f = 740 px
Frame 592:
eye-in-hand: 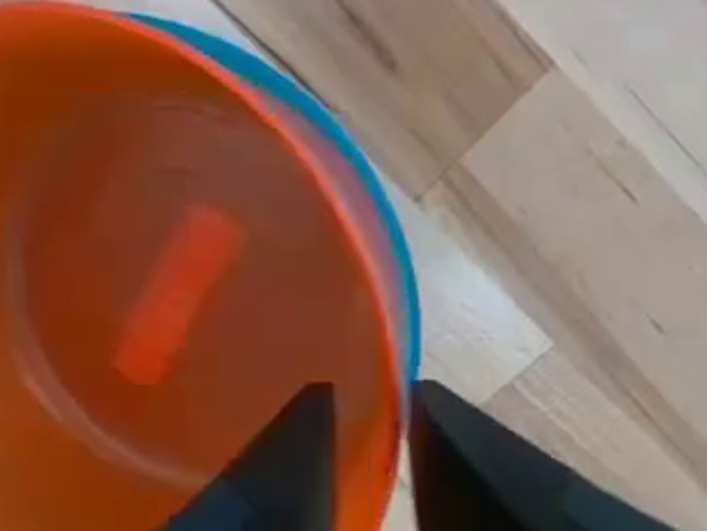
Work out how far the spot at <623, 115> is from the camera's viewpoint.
The camera is 16.8 cm from the spot at <623, 115>.
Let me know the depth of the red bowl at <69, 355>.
The red bowl at <69, 355> sits about 13.8 cm away.
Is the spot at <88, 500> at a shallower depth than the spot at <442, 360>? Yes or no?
yes
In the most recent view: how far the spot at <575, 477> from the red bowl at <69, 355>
I get 9.9 cm.
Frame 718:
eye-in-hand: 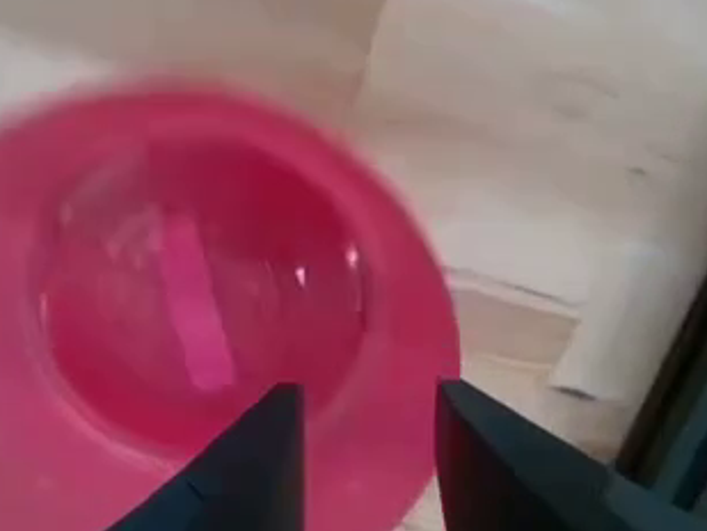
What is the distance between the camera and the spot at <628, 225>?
19.7 cm or so.
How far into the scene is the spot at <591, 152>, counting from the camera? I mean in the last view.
Somewhere near 19.1 cm.
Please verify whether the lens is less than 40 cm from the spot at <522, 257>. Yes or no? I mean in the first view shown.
yes
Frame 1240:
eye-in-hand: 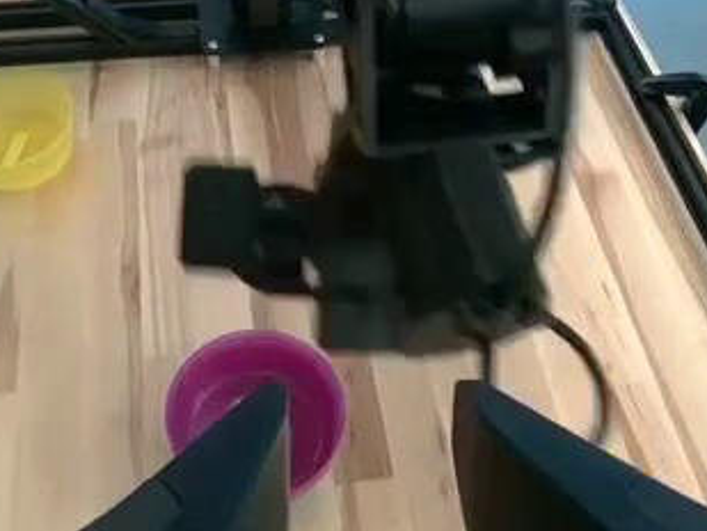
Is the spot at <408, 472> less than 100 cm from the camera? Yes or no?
yes
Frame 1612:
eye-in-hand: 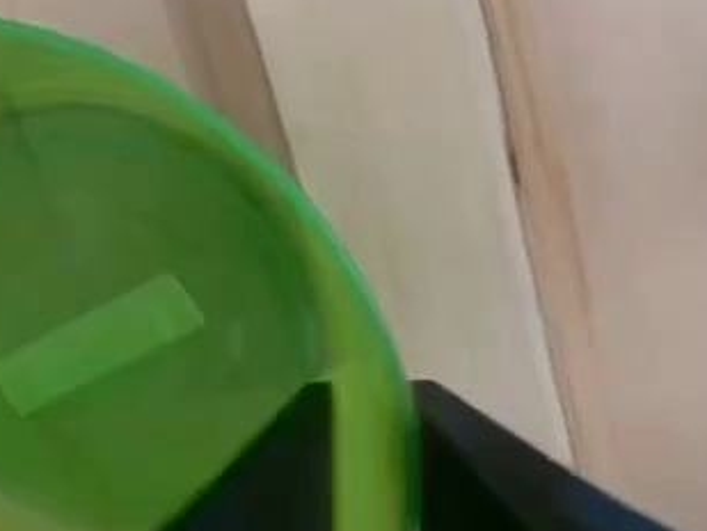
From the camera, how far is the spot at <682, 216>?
13.4 cm from the camera.
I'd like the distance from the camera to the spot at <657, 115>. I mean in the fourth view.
Depth: 12.8 cm.
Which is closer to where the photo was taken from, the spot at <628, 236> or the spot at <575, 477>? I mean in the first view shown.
That would be the spot at <575, 477>.
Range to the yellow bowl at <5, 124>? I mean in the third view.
67.9 cm or so.
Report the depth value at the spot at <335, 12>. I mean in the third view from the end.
About 17.7 cm.
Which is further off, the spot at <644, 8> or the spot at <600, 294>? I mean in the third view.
Probably the spot at <644, 8>.
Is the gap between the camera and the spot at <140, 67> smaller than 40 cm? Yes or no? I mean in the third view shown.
no
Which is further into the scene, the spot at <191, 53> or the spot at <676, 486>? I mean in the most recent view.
The spot at <676, 486>, it's more distant.
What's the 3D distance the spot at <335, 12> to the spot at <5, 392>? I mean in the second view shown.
I get 13.0 cm.
